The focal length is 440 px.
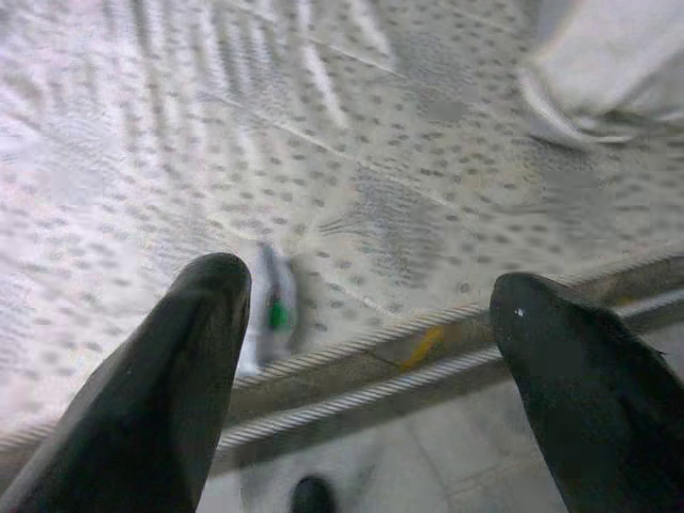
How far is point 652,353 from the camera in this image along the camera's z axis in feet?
0.220

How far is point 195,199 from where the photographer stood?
13.45 inches

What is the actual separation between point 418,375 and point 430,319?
0.146ft

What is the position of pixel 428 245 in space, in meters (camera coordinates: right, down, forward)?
(0.062, -0.010, 0.327)

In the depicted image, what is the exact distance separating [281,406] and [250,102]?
0.250 meters

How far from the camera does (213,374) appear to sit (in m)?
0.077

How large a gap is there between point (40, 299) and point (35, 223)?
6.3 centimetres

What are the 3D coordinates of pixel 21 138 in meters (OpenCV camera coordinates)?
(-0.272, -0.101, 0.365)

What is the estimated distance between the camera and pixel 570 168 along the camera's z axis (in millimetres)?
348

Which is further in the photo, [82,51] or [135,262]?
[82,51]

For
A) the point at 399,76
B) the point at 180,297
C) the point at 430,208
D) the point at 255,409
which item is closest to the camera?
the point at 180,297

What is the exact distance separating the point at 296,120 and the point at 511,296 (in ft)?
1.007

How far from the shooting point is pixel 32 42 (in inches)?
15.67

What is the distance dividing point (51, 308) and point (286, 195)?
191 millimetres

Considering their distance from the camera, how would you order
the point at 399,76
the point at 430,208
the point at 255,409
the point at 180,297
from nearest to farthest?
the point at 180,297
the point at 255,409
the point at 430,208
the point at 399,76

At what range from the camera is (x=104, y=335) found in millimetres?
310

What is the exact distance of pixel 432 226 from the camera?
0.332 meters

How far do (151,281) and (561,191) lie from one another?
0.322 meters

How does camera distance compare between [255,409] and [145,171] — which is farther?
[145,171]

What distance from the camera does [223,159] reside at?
353mm

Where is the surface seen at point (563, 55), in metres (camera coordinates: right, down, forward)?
(0.162, -0.151, 0.321)

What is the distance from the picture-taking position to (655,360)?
6.5 cm

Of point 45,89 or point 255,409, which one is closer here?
point 255,409
